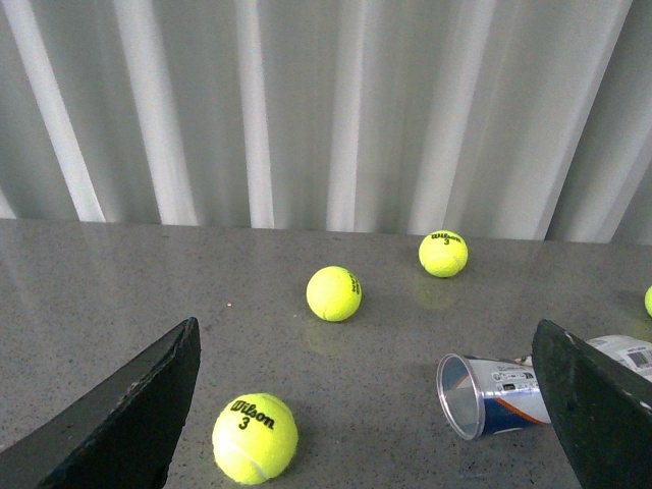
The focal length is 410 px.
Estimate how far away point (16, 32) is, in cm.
52.5
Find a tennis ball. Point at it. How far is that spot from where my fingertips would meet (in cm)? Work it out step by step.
Where the fingertips would meet: pixel (361, 336), depth ≈ 10.2 cm
Tennis ball: pixel (255, 432), depth ≈ 30.8 cm
Ahead = object depth - fingertip depth = 30.8 - 10.2 = 20.6 cm
Right of the fingertips ≈ -6.2 cm
Down from the fingertips ≈ 11.7 cm
Distance = √(ahead² + right² + down²) = √(20.6² + (-6.2)² + 11.7²) = 24.5 cm
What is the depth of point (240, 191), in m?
0.683
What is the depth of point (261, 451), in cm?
30.5
